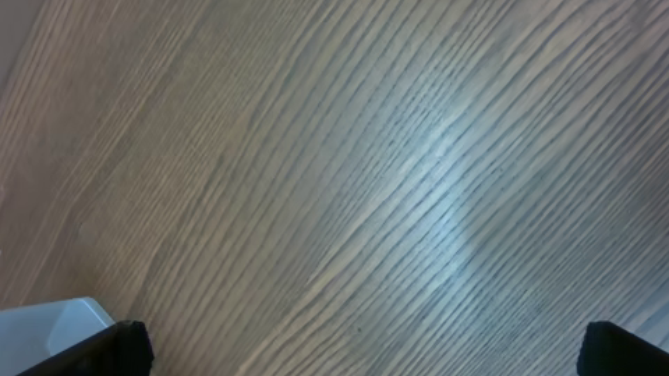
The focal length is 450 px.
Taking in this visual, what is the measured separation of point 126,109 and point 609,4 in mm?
375

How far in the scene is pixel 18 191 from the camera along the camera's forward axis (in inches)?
18.24

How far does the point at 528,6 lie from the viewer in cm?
26.8

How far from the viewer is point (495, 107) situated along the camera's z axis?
278mm

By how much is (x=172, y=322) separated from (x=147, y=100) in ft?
0.620

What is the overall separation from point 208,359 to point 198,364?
1.1cm

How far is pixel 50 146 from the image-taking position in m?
0.443

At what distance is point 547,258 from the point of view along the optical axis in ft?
0.880

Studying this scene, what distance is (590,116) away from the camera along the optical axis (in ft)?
0.840

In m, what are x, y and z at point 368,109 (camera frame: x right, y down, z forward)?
(0.024, -0.054, 0.312)

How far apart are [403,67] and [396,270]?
0.138m

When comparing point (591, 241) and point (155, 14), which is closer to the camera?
point (591, 241)

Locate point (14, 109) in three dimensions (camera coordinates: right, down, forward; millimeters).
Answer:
(-318, -79, 463)

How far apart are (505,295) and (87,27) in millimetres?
420

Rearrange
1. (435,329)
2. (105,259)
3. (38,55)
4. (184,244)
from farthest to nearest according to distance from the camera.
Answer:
(38,55), (105,259), (184,244), (435,329)

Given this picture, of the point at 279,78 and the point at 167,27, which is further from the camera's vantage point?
the point at 167,27

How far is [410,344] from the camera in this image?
0.304 meters

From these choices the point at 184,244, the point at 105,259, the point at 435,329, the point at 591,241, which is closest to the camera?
the point at 591,241

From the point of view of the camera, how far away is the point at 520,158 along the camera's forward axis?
0.894ft

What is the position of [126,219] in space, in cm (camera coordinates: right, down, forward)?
(-18.2, 2.7, 40.6)

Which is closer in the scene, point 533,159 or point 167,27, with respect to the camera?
point 533,159

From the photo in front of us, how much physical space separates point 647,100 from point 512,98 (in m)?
0.073

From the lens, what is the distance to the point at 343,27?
12.52 inches
